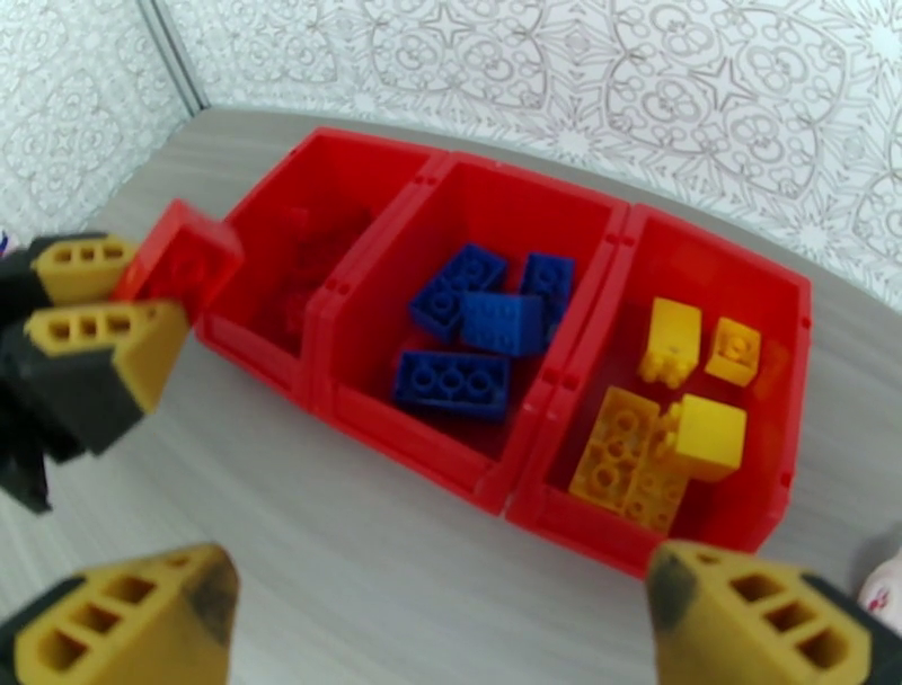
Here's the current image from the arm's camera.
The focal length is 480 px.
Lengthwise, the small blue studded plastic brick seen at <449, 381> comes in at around 6.4cm.
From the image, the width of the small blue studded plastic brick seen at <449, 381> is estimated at 3.5cm.
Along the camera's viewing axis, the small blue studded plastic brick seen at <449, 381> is 27.1cm out.
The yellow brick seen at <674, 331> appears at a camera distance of 24.9cm.
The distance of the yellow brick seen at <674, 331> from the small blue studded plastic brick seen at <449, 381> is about 13.5cm.
